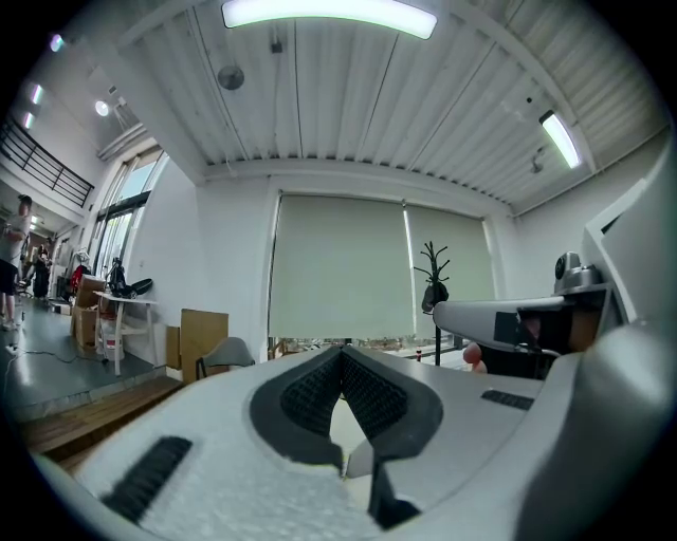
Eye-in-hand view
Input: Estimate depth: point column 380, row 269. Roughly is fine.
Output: Point column 380, row 269 sits about 76 inches away.
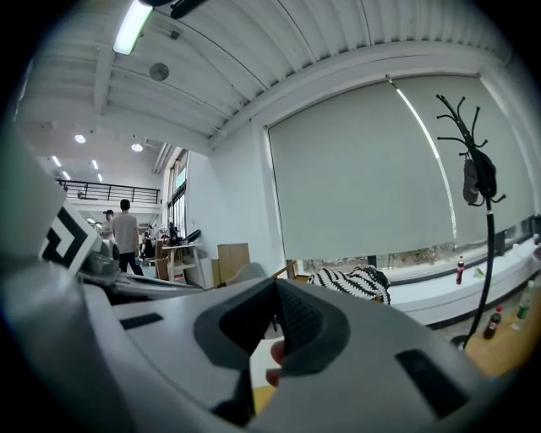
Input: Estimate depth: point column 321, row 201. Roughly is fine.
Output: Point column 321, row 201 sits about 49 inches away.
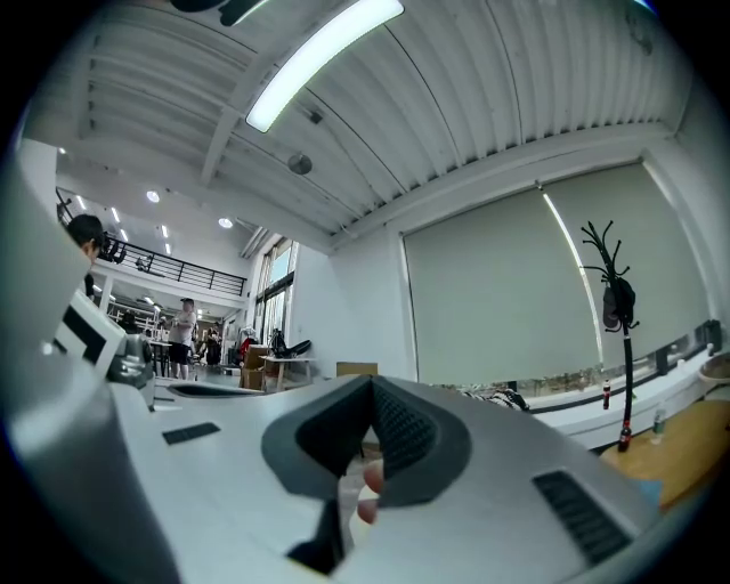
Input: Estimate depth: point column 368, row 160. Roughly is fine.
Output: Point column 368, row 160 sits about 59 inches away.
